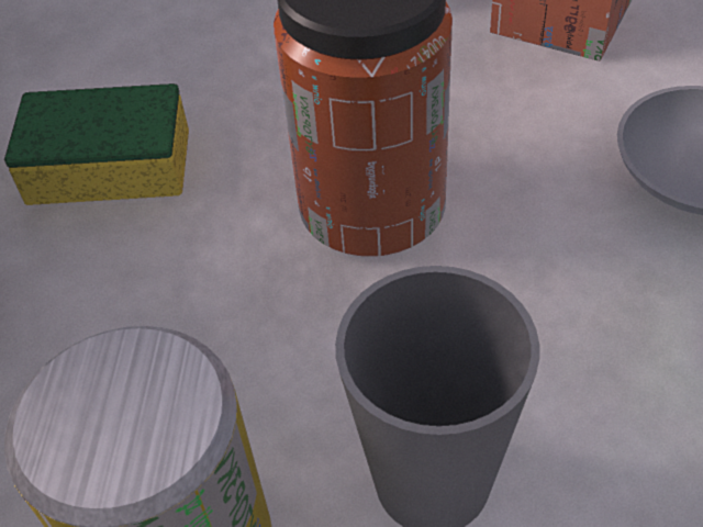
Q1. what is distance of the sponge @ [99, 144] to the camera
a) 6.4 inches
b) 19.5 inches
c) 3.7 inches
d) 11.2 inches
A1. b)

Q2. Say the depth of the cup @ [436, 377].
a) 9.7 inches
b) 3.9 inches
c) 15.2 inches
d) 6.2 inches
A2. c)

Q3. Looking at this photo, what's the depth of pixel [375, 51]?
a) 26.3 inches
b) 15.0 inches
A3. b)

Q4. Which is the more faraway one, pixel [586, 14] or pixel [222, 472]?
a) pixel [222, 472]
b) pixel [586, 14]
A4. b)

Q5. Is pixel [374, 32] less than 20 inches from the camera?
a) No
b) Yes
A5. b)

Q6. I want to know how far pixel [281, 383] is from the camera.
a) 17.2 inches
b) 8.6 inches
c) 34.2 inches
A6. a)

